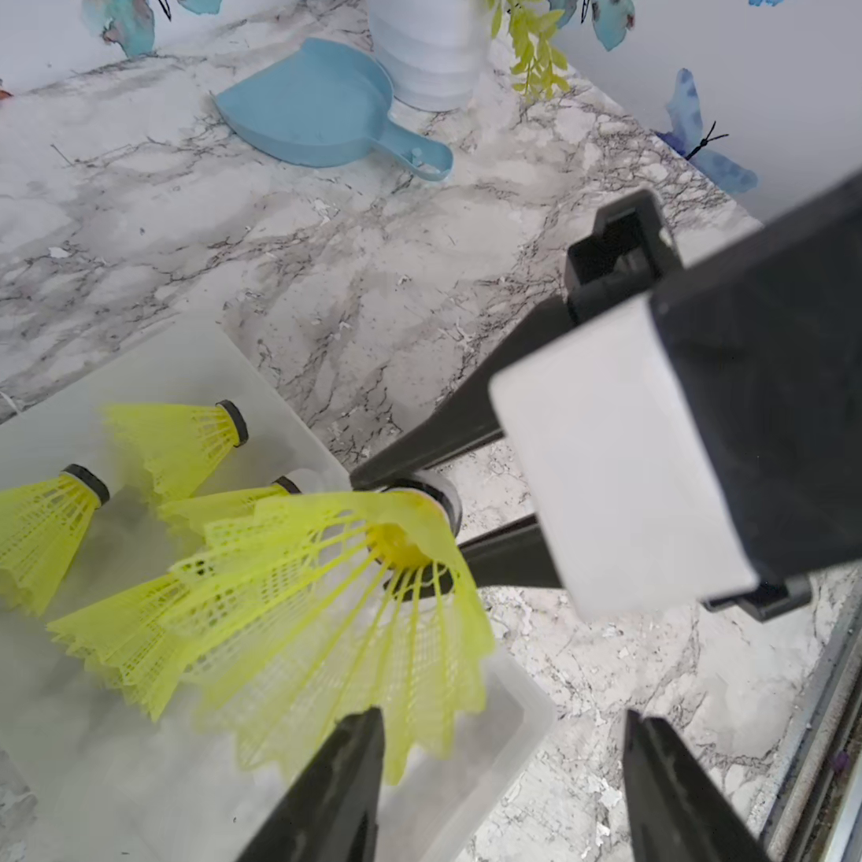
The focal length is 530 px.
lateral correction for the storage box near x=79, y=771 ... Left.
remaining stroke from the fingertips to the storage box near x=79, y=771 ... 97 mm.
